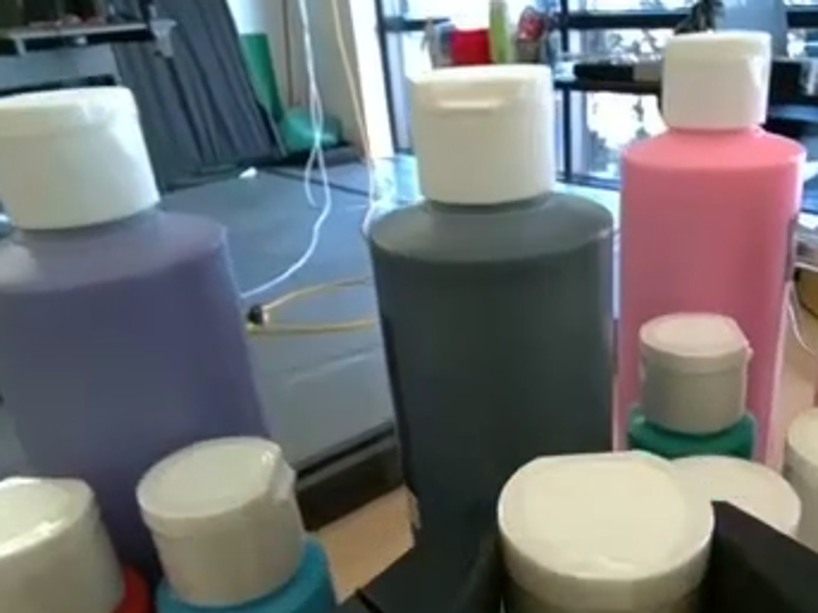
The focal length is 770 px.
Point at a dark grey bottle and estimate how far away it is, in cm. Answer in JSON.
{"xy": [494, 270], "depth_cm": 14.0}
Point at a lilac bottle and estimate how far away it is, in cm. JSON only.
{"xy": [101, 294], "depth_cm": 14.3}
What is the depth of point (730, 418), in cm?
18.9
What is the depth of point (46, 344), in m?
0.14
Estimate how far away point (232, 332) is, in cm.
16.3
